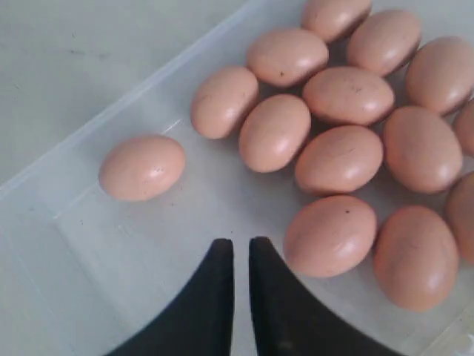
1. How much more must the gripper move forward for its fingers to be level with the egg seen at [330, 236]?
I'd say 72 millimeters.
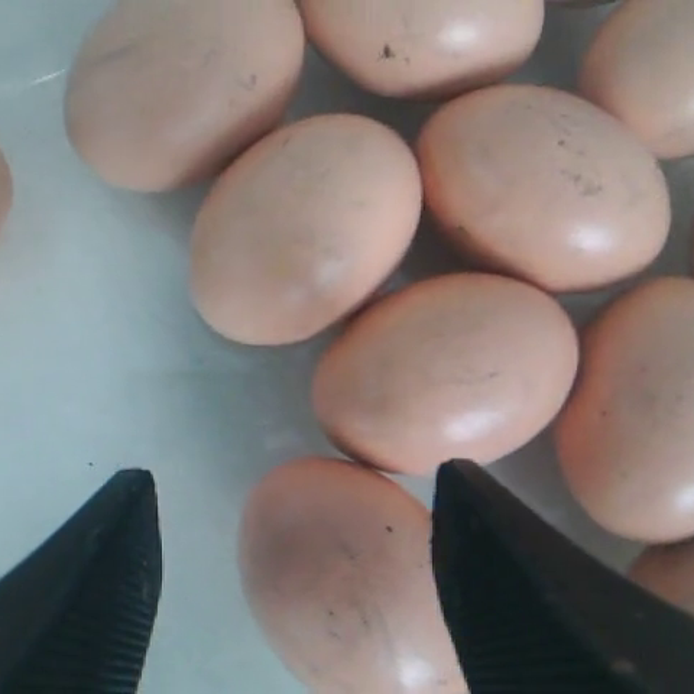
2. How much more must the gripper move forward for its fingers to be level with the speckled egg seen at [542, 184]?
I'd say 44 millimeters.
